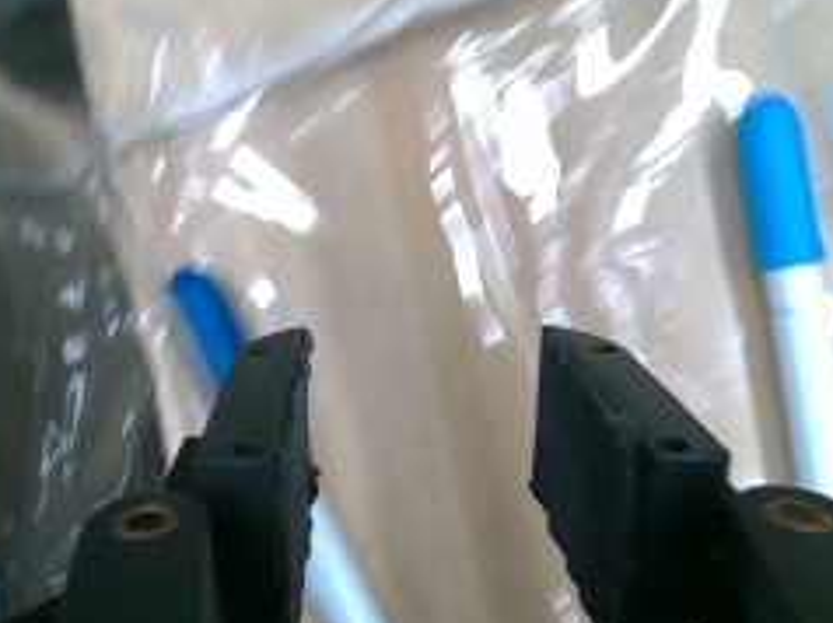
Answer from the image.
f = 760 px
**From where this photo was taken, how far away is the blue cap at [771, 134]? [cm] A rough figure will do.**
21 centimetres

**Give me the longest visible dimension of the blue cap at [771, 134]. [cm] A rough figure will do.**
5 centimetres

